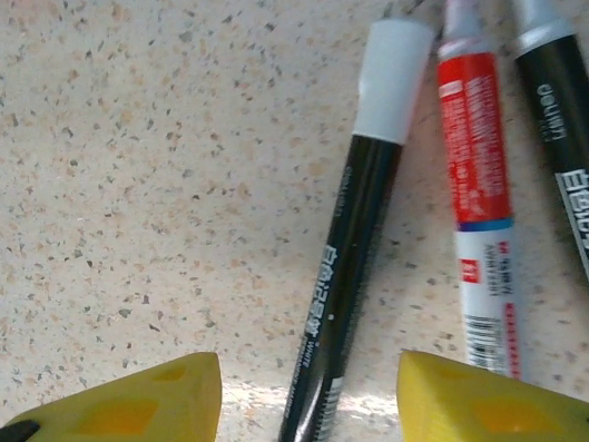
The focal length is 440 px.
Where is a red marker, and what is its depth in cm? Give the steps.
Location: (477, 180)
Edges: (449, 172), (507, 165)
Span in pixels = √((507 - 449)² + (172 - 165)²) = 58 px
Real span ≈ 1.4 cm
Distance from the camera = focal length × real span / span in pixels = 440 × 1.4 / 58 = 10.6 cm
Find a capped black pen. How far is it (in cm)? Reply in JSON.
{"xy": [351, 275], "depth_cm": 12.1}
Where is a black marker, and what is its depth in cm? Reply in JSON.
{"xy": [585, 175], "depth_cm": 10.6}
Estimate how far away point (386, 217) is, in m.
0.130
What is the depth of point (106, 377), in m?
0.156
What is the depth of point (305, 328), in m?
0.129
